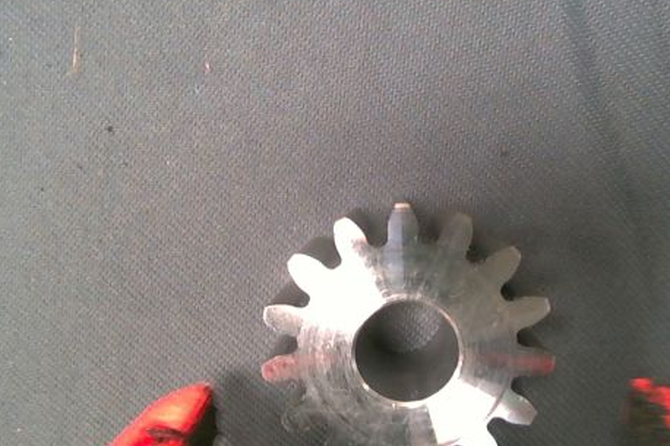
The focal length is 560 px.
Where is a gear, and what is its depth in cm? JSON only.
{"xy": [416, 274], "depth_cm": 8.5}
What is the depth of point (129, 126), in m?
0.104
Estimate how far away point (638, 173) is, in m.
0.102
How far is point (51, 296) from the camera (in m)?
0.109
